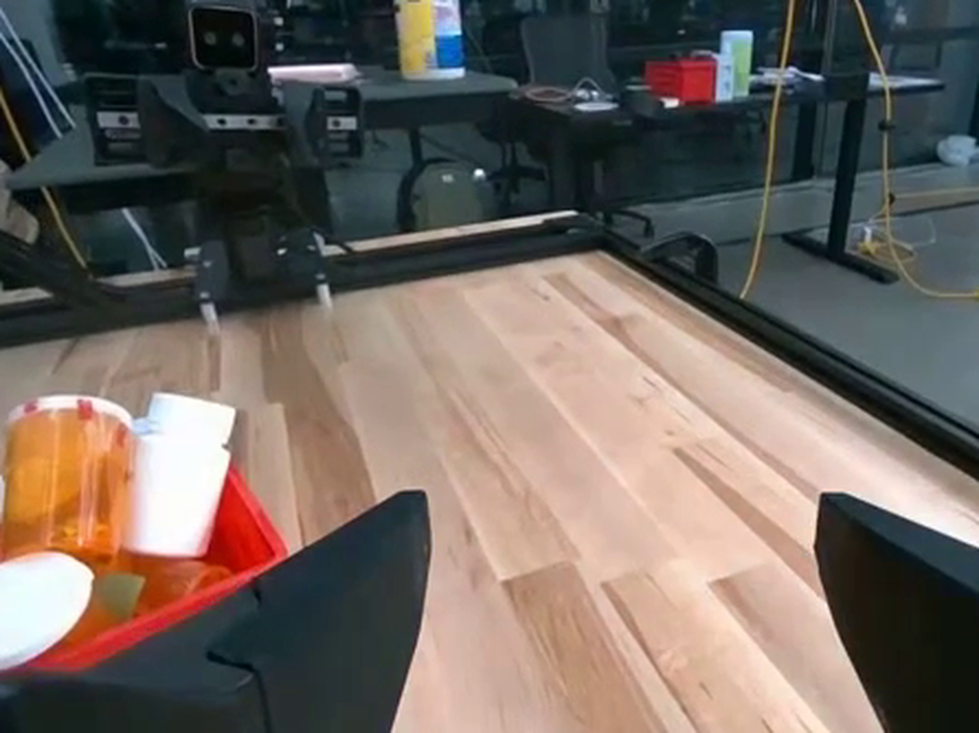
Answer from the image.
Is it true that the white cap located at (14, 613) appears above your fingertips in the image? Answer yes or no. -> No.
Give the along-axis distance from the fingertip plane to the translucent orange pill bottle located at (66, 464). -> 15.7 centimeters.
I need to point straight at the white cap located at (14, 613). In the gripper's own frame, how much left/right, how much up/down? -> 20.1 centimeters to the left and 10.1 centimeters down.
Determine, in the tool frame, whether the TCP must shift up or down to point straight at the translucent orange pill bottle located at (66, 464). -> Down.
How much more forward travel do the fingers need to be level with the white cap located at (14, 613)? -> 10.6 centimeters.
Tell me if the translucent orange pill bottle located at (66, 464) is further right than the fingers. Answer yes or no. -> No.
